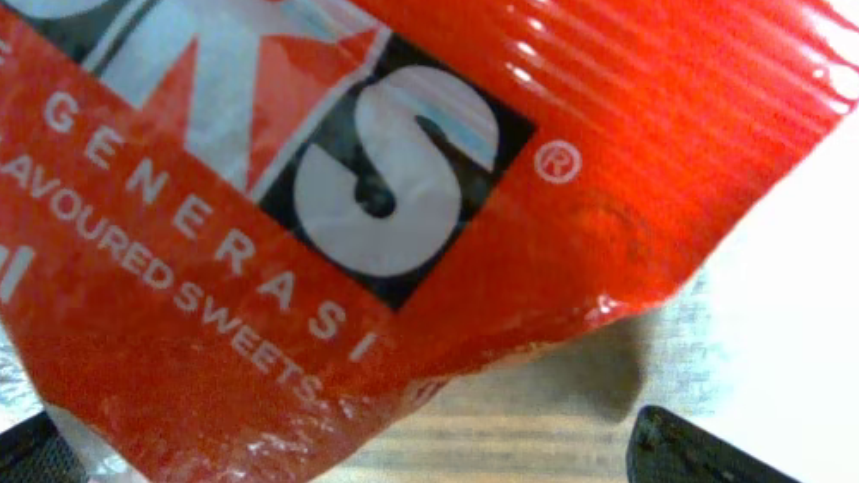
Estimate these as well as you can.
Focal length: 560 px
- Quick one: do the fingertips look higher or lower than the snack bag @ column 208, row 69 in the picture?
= lower
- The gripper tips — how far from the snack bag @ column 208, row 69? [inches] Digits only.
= 2.5
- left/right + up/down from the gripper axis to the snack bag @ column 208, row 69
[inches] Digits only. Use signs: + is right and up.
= (-0.8, 2.3)
